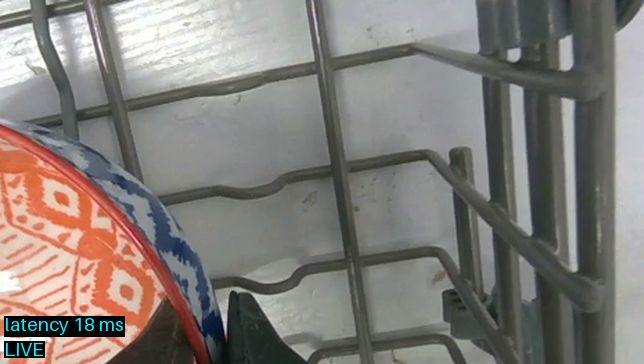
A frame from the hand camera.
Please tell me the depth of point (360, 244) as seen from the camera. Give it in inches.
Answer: 7.1 in
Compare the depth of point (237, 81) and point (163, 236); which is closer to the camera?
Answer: point (163, 236)
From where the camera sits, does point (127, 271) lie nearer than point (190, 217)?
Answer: yes
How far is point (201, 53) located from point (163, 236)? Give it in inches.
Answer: 2.9 in
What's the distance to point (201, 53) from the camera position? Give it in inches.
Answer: 6.4 in
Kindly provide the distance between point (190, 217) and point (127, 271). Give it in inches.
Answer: 1.2 in
